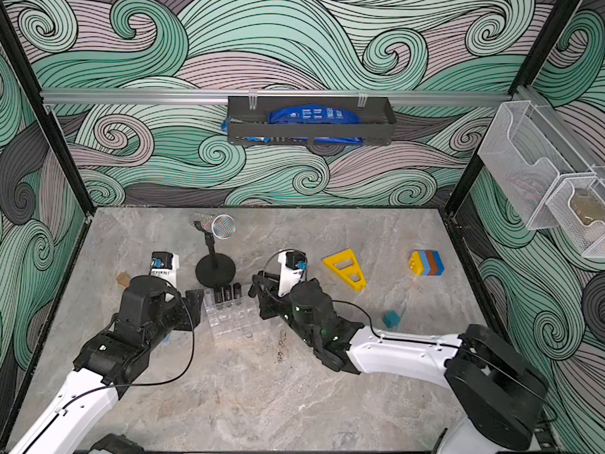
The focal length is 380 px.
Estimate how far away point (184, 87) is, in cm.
96.8
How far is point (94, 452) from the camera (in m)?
0.64
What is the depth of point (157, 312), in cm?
58.9
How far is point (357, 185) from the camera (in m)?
1.23
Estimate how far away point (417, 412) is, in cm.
83.5
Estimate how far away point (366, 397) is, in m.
0.86
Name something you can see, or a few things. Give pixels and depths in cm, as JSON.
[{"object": "multicolour block stack", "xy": [420, 262], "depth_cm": 106.5}, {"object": "blue item in tray", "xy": [304, 114], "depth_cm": 94.5}]
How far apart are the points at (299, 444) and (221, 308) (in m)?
0.35
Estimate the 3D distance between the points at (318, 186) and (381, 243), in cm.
26.6
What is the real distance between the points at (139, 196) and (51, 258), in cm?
33.1
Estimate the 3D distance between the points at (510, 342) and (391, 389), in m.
0.38
